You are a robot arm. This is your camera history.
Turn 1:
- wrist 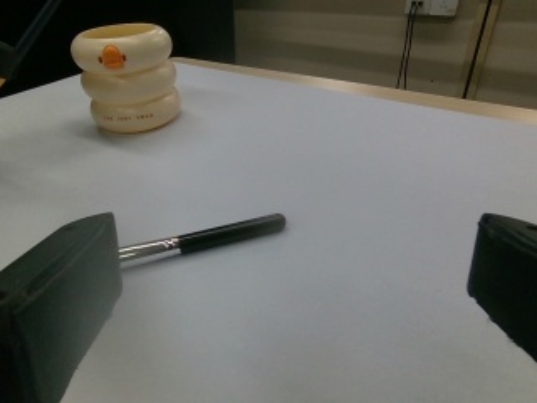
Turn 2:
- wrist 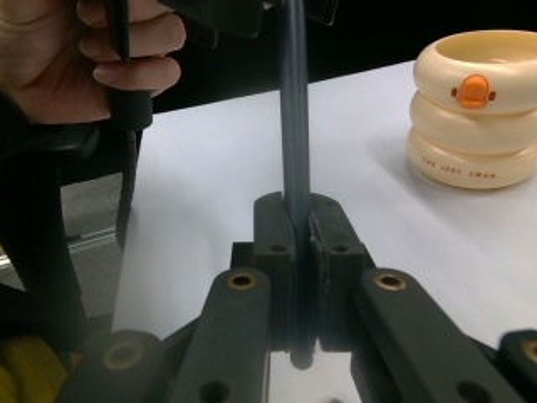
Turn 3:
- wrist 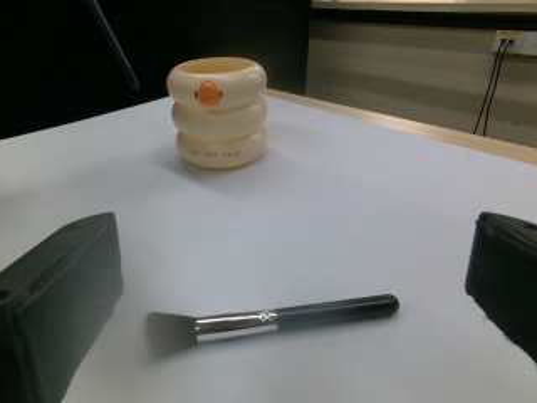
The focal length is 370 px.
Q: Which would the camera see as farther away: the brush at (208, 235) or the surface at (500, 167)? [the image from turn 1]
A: The surface at (500, 167)
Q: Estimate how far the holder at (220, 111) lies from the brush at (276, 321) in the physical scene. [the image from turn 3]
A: 216 mm
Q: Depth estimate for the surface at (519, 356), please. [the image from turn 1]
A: 170 mm
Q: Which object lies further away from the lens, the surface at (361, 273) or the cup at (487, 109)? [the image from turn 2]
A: The cup at (487, 109)
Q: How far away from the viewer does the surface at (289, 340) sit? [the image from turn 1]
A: 184 mm
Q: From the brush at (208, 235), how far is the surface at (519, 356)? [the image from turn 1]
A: 177 mm
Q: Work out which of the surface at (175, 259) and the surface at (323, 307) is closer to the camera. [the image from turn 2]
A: The surface at (323, 307)
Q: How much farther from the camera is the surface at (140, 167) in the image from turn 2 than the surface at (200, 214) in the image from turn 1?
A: 129 mm
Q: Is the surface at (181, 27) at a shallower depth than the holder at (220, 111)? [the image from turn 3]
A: No
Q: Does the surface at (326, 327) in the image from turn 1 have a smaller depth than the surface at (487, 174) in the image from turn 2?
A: Yes
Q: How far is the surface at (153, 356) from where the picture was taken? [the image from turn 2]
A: 56 mm
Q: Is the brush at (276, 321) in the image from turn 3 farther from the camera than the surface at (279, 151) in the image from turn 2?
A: No
